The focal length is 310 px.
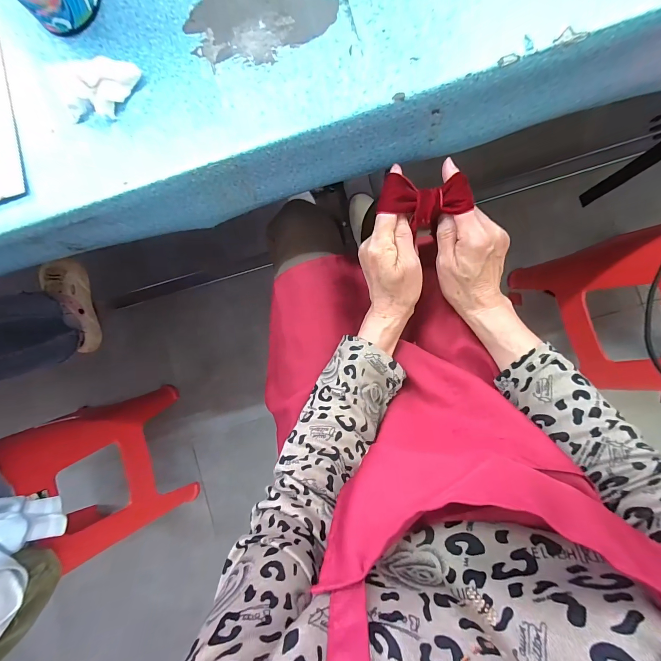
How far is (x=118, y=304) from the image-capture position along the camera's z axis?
96.3 cm

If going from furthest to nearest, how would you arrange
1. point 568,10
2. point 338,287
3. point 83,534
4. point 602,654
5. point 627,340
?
point 627,340, point 83,534, point 338,287, point 568,10, point 602,654

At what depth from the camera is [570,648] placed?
0.487 ft

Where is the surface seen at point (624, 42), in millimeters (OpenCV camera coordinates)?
(228, -223, 243)

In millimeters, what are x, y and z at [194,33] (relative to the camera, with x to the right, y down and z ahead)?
(-116, -253, 268)

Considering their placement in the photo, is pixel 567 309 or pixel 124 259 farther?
pixel 124 259

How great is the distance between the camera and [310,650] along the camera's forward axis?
158mm

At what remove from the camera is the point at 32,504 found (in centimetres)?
48.4

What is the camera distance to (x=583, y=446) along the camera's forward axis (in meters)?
0.272

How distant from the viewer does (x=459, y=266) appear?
30.2 cm

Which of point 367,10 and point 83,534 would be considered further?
point 83,534

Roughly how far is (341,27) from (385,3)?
0.038 metres

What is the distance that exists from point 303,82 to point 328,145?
49mm

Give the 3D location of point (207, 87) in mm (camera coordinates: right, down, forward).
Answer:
(-104, -205, 265)

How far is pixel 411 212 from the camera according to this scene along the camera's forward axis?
1.001 feet

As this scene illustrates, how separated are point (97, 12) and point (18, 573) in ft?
2.231

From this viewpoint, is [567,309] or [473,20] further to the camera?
[567,309]

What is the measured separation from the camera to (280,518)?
0.874 ft

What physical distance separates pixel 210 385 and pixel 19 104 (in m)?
0.828

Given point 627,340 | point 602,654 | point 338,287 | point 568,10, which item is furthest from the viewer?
point 627,340

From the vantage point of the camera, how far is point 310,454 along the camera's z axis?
0.302 m

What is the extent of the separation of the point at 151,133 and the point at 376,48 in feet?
0.651

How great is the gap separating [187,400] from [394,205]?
956mm
